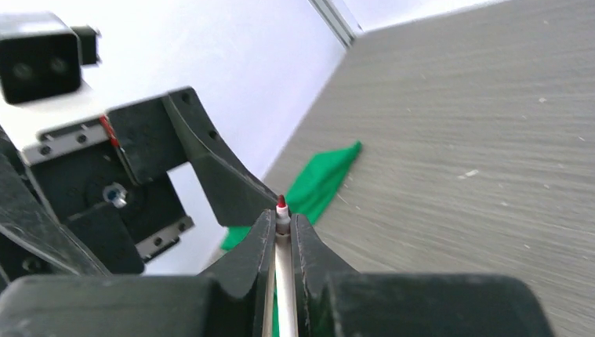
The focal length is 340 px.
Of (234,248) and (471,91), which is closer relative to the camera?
(234,248)

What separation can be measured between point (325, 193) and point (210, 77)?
0.362 m

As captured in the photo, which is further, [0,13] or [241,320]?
[0,13]

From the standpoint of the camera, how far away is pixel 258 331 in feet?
0.213

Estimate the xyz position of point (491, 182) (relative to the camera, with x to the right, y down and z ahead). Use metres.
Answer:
(0.226, 0.016, 0.398)

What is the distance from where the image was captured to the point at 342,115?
68.5 cm

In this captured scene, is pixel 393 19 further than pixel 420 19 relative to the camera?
Yes

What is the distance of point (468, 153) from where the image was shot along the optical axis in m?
0.442

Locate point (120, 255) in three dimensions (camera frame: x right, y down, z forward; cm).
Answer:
(-10.4, 5.1, 19.3)

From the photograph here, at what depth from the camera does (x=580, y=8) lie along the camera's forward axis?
46.0cm

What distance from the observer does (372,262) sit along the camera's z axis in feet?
1.435

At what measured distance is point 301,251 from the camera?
0.096 metres

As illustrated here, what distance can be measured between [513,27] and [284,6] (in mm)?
474

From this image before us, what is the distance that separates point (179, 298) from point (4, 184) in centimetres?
17.0

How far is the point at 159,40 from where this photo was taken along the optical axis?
2.127 ft

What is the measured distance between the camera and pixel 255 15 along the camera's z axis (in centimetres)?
75.1

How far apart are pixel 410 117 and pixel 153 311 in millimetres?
563
